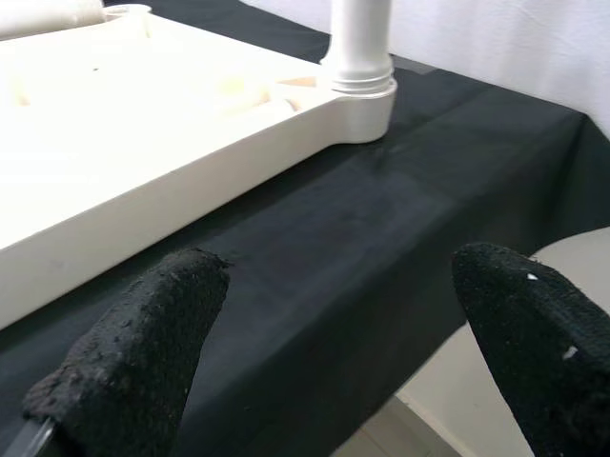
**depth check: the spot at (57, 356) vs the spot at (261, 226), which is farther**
spot at (261, 226)

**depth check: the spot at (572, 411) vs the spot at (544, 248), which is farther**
spot at (544, 248)

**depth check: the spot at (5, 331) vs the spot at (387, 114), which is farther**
spot at (387, 114)

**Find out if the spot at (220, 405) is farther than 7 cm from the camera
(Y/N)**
Y.

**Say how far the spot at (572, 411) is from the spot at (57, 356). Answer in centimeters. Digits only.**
18.6

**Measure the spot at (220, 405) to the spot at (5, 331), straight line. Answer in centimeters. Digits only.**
10.7

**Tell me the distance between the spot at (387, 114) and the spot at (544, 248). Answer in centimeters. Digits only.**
19.9

